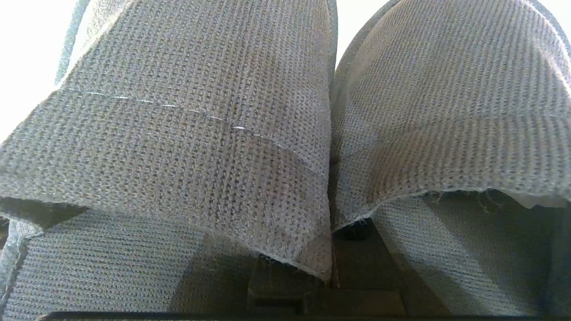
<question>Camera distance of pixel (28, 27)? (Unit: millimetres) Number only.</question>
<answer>374</answer>
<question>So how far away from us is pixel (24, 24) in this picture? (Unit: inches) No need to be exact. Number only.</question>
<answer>15</answer>
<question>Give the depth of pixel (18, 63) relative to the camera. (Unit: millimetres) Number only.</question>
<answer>393</answer>
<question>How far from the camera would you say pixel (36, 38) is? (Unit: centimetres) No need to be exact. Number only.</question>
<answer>38</answer>
